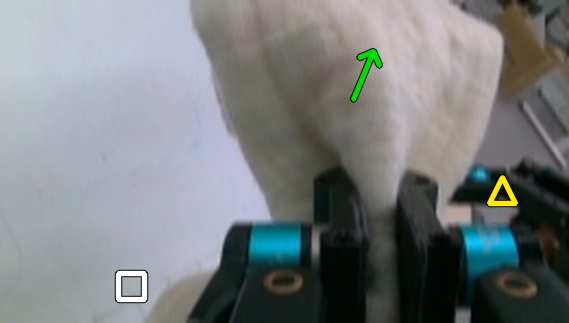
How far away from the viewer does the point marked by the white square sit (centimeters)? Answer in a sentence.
It's 22.6cm away.
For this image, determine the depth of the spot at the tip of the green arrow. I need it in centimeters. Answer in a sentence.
It's roughly 9.0cm from the lens.
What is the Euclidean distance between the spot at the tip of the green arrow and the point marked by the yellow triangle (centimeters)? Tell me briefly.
Somewhere around 27.9cm.
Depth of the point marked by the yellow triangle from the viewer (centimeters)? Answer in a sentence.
It's about 32.7cm away.
